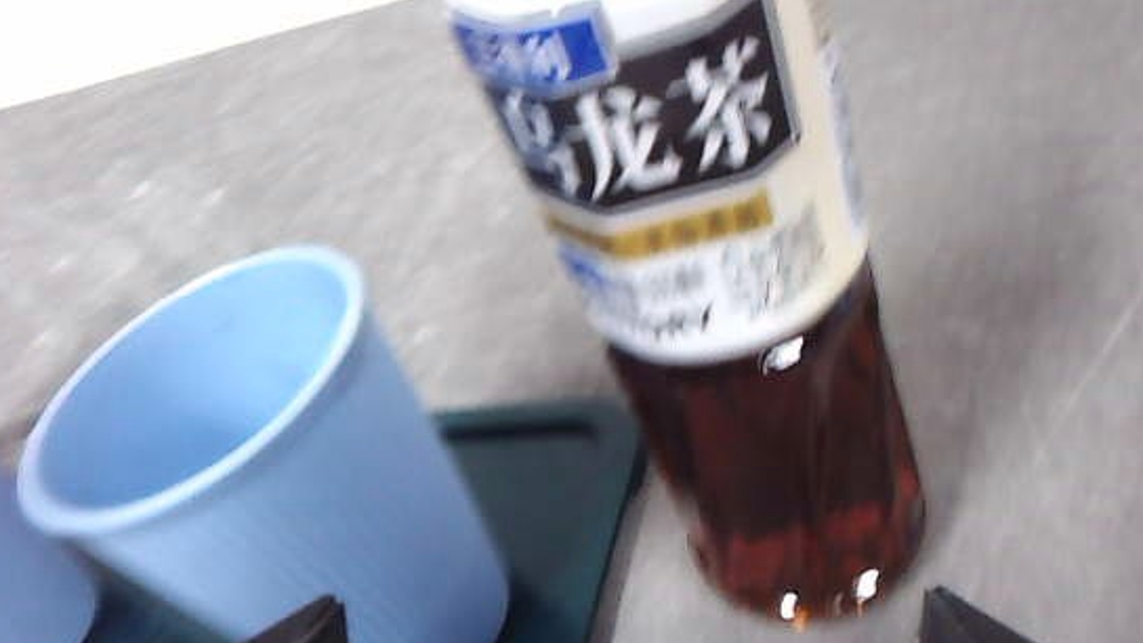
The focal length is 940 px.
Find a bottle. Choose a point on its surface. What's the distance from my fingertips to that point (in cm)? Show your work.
Where the fingertips would meet: at (640, 623), depth ≈ 12.3 cm
Bottle: at (646, 40), depth ≈ 14.8 cm
Forward = object depth − fingertip depth = 14.8 − 12.3 = 2.5 cm
Right of the fingertips ≈ 0.1 cm
Down from the fingertips ≈ -8.5 cm
Total distance = √(forward² + right² + down²) = √(2.5² + 0.1² + (-8.5)²) = 8.9 cm
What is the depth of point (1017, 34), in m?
0.391
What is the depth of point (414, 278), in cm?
41.7
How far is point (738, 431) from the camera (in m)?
0.209
